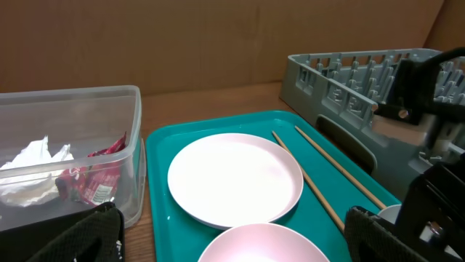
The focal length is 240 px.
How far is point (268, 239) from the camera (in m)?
0.23
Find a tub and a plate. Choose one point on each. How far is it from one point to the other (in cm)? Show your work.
Tub: at (73, 138), depth ≈ 37.6 cm
Plate: at (236, 178), depth ≈ 34.4 cm
Offset across the image ≈ 26.8 cm
Depth offset = 37.6 - 34.4 = 3.2 cm
Straight-line distance = sqrt(offset across the image^2 + depth offset^2) = sqrt(26.8^2 + 3.2^2) = 27.0 cm
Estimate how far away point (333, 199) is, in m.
0.32
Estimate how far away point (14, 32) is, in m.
0.45
